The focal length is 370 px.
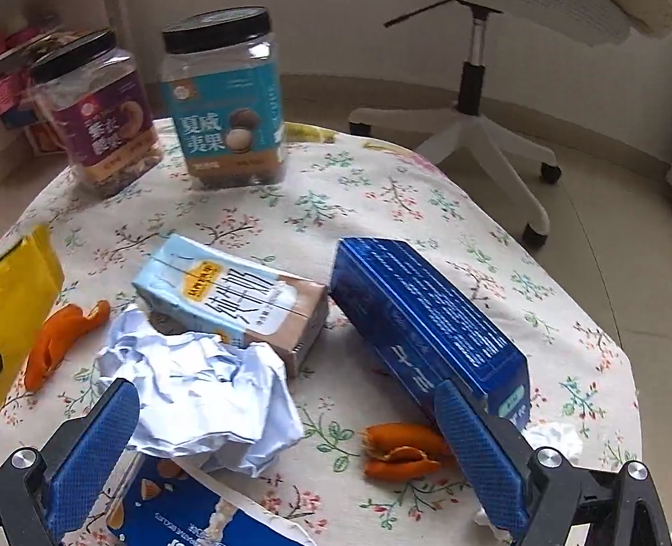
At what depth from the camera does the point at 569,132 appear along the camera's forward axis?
0.995 m

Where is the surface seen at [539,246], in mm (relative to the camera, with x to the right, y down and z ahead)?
(419, -55, 666)

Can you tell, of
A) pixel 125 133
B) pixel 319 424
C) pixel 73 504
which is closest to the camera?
pixel 73 504

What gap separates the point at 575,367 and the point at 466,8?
107.4 centimetres

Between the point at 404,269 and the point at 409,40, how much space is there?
1048 mm

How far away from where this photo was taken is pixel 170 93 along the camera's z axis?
0.250 m

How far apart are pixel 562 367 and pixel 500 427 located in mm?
172

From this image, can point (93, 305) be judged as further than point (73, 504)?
Yes

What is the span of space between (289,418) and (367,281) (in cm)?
7.9

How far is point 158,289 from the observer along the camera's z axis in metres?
0.208

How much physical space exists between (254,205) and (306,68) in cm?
97.2

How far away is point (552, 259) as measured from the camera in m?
0.656

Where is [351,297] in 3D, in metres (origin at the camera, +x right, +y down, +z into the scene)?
(0.009, 0.013, 0.201)

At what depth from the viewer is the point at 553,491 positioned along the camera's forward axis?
5.7cm

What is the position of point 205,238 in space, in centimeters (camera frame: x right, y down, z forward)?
(-10.4, -2.8, 27.9)

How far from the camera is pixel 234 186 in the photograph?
1.066ft

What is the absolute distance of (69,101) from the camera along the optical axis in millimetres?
240

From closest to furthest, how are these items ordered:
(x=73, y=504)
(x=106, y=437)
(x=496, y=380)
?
1. (x=73, y=504)
2. (x=106, y=437)
3. (x=496, y=380)

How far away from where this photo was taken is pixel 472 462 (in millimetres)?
84

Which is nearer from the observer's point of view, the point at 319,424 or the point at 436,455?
the point at 436,455

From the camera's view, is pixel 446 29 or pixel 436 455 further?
pixel 446 29

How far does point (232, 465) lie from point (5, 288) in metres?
0.135

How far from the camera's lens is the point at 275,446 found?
0.462 ft
